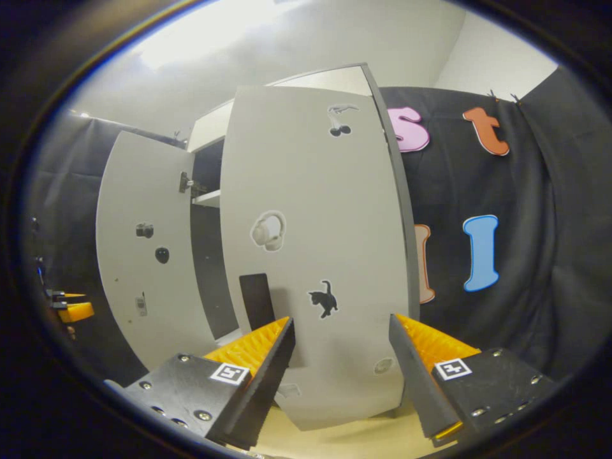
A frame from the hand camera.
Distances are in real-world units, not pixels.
Question: Please estimate how far the spot at pixel [345, 218] lies from the spot at pixel [472, 123].
Answer: roughly 0.819 m

Question: Please compute the straight-line distance between the spot at pixel [316, 231] and the spot at pixel [194, 153].
Answer: roughly 0.477 m

Question: How far do you reckon the spot at pixel [488, 254] is from the spot at pixel [322, 241]?
Answer: roughly 0.677 m

